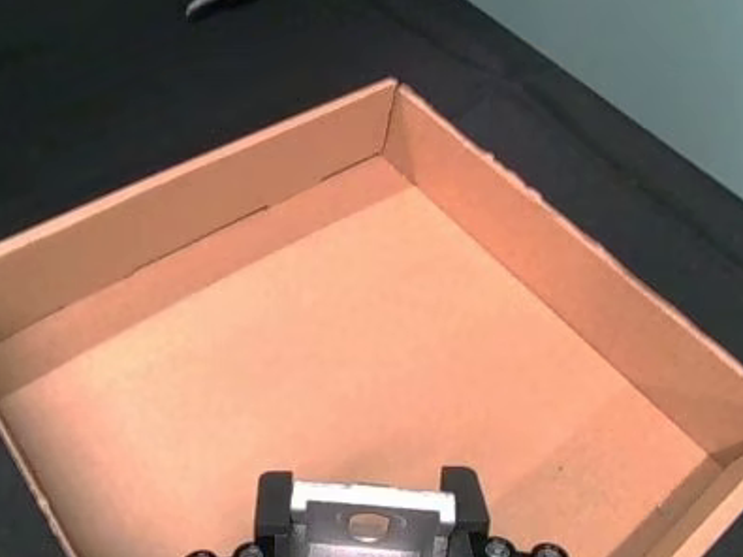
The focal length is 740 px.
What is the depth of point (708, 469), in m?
0.261
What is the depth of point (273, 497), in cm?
15.0
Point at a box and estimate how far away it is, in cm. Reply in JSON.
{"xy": [339, 296], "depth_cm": 29.0}
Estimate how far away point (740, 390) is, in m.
0.246
